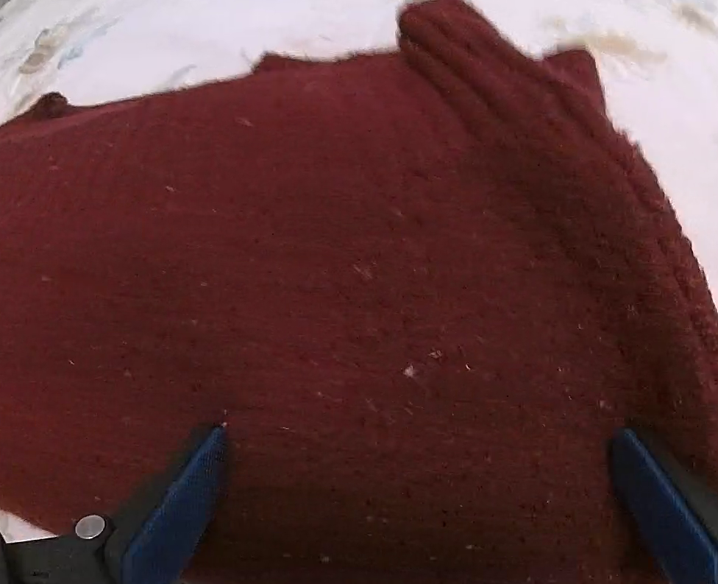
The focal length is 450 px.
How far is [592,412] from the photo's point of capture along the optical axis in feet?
0.34

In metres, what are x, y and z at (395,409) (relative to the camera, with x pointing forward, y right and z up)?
(0.112, 0.009, -0.030)

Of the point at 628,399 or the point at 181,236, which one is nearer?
the point at 628,399

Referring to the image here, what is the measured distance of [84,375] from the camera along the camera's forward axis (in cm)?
13.4

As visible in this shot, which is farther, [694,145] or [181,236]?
[694,145]

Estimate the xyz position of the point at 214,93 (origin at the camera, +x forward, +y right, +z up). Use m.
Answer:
(0.176, -0.064, 0.084)

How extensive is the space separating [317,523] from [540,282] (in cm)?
8.8

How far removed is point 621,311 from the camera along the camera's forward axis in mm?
108

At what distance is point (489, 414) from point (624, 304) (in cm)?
4.8

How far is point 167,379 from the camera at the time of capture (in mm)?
128

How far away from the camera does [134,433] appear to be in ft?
0.40

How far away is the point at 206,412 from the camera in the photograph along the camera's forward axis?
121 mm

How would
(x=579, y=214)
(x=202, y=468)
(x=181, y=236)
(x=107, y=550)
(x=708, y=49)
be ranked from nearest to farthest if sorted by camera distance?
(x=107, y=550), (x=202, y=468), (x=579, y=214), (x=181, y=236), (x=708, y=49)

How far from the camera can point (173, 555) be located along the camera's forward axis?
76mm

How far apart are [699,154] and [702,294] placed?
12.5cm

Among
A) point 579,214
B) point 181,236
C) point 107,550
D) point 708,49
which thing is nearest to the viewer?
point 107,550

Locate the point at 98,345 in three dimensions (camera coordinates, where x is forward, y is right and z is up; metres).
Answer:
(0.137, -0.090, -0.018)

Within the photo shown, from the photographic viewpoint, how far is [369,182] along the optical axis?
14.3 cm

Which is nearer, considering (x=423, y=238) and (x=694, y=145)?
(x=423, y=238)

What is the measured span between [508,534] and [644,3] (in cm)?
38.4

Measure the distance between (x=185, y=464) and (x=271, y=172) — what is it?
0.322ft

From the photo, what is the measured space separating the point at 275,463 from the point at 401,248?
7.0 cm

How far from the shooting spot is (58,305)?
145mm
